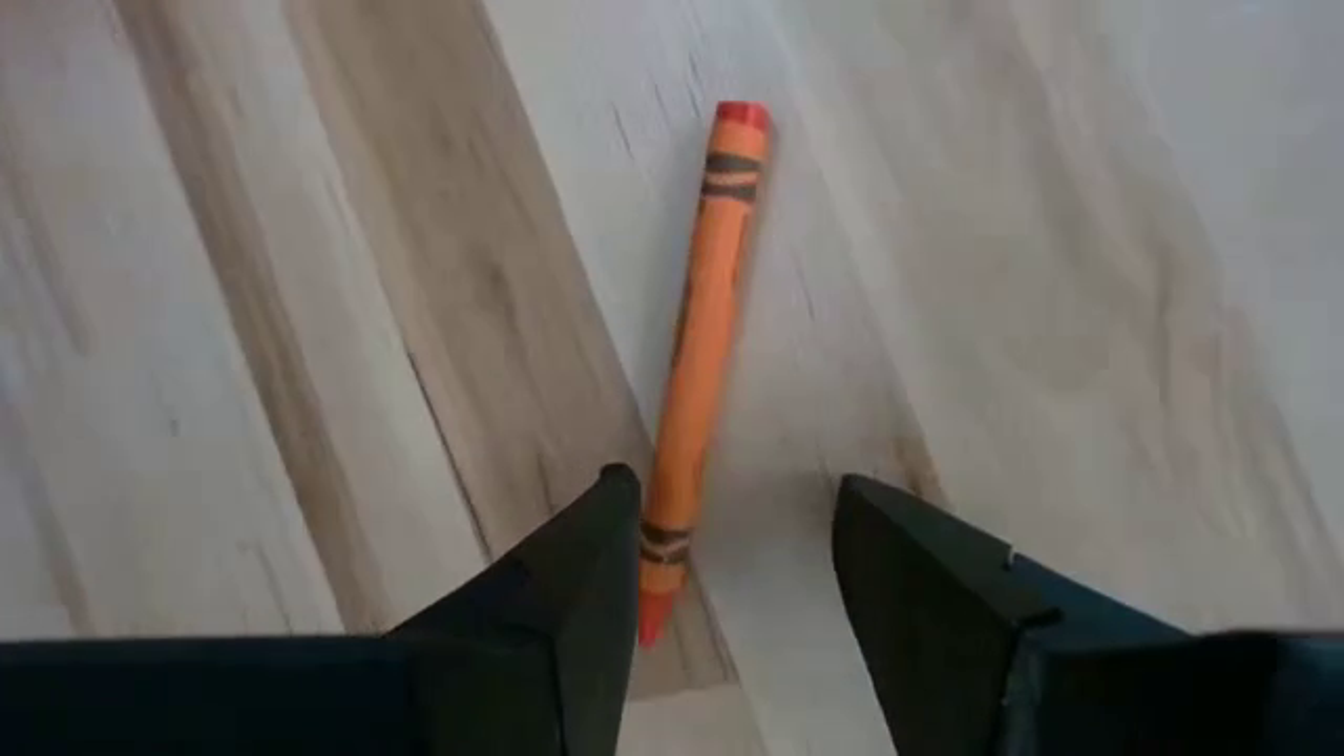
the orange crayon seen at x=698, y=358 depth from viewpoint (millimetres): 107
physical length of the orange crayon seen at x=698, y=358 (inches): 3.6
